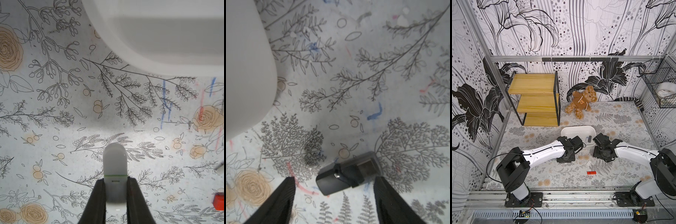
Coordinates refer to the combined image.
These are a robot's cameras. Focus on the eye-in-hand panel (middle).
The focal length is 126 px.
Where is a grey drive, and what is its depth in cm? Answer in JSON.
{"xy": [347, 171], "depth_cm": 9.8}
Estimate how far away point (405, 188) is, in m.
0.102
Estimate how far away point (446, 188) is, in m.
0.098
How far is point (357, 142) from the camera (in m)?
0.100
